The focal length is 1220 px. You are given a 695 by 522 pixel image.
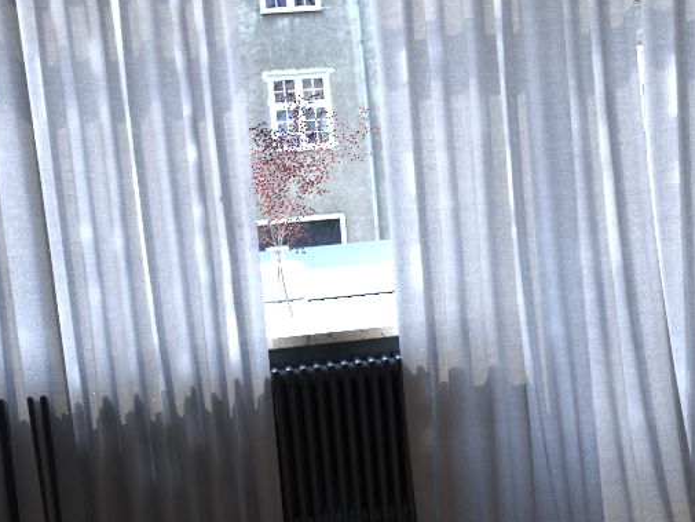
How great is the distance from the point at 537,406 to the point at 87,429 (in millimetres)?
1481

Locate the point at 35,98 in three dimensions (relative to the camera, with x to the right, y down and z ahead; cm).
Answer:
(-95, -49, 380)

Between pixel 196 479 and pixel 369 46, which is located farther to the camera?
pixel 369 46

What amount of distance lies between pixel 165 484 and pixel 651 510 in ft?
5.47

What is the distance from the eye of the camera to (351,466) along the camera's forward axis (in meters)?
4.07

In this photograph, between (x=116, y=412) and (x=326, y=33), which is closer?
(x=116, y=412)

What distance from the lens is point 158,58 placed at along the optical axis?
12.6ft

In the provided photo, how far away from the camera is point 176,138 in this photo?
12.6ft

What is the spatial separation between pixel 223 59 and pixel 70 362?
3.50ft

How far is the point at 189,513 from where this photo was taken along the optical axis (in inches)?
156

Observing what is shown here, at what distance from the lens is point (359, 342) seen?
13.7 feet

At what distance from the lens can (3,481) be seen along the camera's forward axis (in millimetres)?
3944

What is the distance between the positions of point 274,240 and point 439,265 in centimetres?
59

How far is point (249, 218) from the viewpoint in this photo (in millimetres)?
3936

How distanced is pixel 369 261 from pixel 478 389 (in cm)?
66

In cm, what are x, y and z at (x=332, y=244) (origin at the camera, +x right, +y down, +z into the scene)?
(-5, -6, 436)

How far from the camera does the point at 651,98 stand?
404 cm

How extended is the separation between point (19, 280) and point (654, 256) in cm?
207

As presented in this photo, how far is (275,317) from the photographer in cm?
412

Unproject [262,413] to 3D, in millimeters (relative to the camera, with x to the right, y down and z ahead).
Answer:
(-277, 498, 3967)
